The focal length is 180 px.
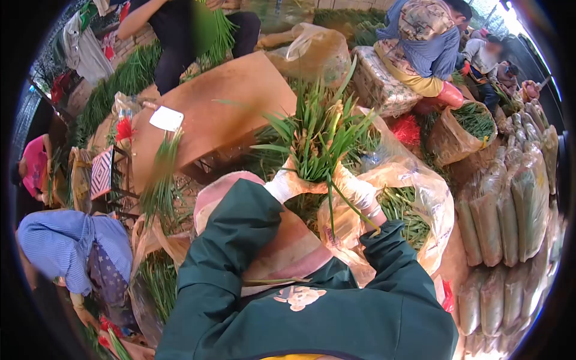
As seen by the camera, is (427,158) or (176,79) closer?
(176,79)

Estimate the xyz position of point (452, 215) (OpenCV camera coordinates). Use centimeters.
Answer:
(57.1, 12.8, 45.1)

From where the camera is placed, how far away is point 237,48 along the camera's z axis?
2.670ft

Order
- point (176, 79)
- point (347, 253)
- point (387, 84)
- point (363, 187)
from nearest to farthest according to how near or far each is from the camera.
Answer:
point (363, 187) < point (347, 253) < point (176, 79) < point (387, 84)

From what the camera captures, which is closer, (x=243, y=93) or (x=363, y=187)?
(x=363, y=187)

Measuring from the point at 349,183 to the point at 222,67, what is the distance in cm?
68.6

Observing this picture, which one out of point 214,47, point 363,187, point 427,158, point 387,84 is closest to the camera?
point 363,187

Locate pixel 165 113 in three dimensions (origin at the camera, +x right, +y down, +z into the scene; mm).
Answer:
(-494, -257, 572)

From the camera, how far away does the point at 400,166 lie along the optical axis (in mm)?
472

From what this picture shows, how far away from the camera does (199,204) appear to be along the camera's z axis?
44.6 centimetres

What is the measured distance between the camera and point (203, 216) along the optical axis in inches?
16.35

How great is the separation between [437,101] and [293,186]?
3.639 feet

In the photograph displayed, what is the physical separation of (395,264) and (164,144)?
29.60 inches

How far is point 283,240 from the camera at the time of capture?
1.387 ft

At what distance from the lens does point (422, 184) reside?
445 millimetres

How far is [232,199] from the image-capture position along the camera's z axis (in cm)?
36.4

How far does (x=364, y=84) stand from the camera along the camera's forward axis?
97.1 cm

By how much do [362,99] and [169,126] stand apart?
1.12 metres

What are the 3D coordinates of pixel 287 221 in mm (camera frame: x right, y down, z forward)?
(-8, 105, 453)

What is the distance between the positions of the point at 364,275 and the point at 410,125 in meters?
0.96

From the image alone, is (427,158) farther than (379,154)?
Yes

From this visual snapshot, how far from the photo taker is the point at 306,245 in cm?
44.0

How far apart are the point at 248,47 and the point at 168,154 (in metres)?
0.75
